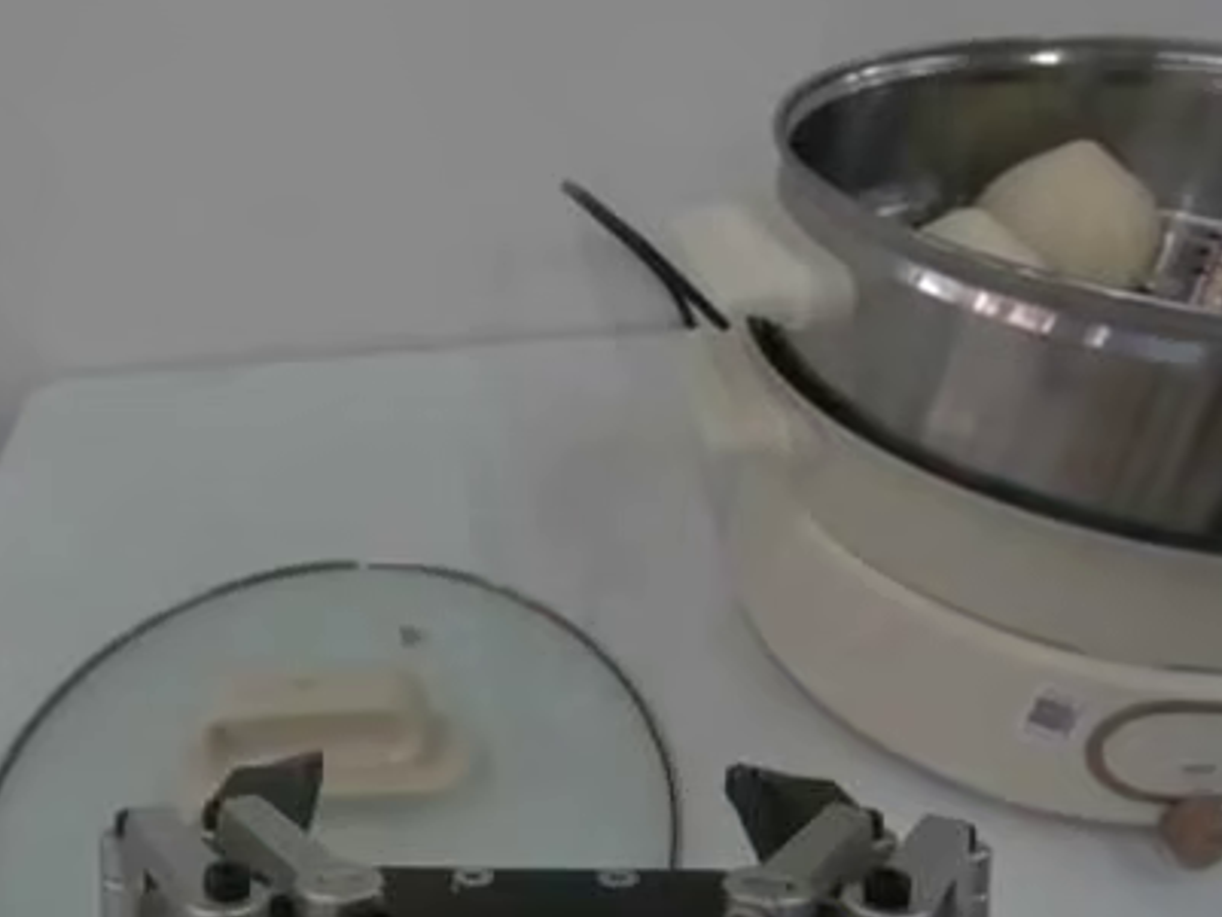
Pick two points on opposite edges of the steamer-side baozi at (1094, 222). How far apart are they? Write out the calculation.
Actual size ≈ 6.7 cm
Edge pixels: (1025, 163), (1147, 268)
Apparent size = √((1147 - 1025)² + (268 - 163)²) = 161 px
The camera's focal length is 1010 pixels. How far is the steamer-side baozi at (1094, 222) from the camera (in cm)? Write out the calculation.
Distance = focal length × actual size / apparent size = 1010 × 6.7 / 161 = 42.0 cm
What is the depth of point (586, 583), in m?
0.51
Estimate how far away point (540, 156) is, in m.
0.61
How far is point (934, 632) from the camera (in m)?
0.37
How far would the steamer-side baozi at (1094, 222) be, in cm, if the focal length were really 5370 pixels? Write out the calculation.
Distance = focal length × actual size / apparent size = 5370 × 6.7 / 161 = 223.5 cm
